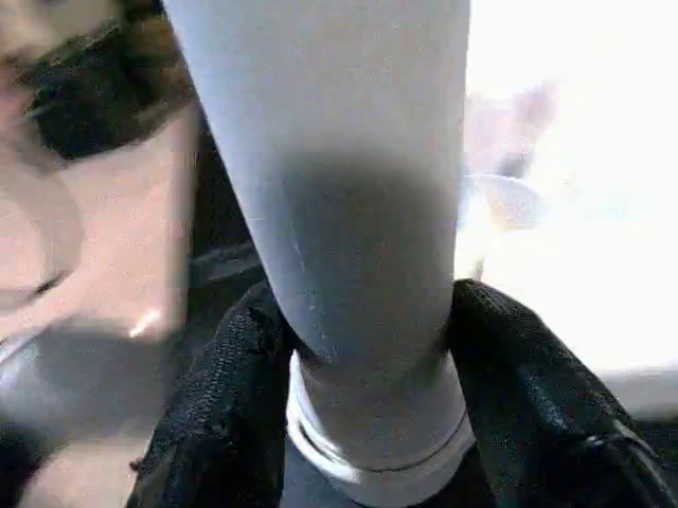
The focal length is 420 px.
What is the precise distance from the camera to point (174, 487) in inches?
2.27

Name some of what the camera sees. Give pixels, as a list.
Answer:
- leg (340, 191)
